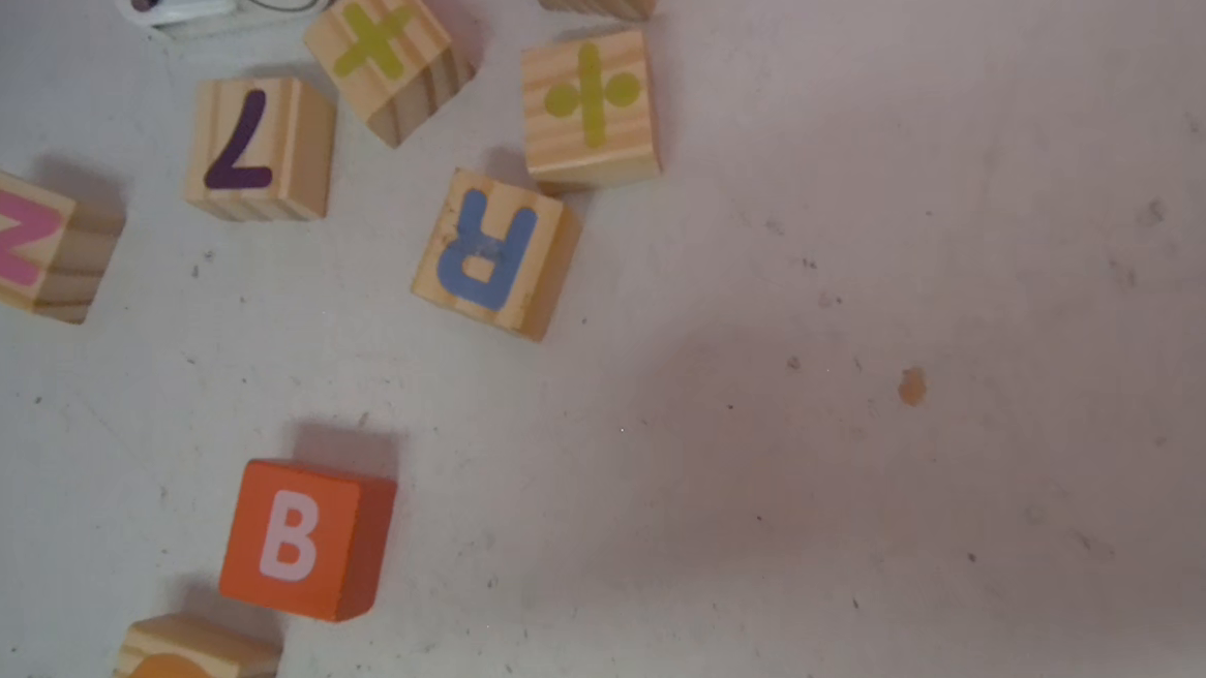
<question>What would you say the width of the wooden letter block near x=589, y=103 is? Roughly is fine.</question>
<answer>~3cm</answer>
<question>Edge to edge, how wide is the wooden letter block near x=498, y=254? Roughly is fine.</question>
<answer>~3cm</answer>
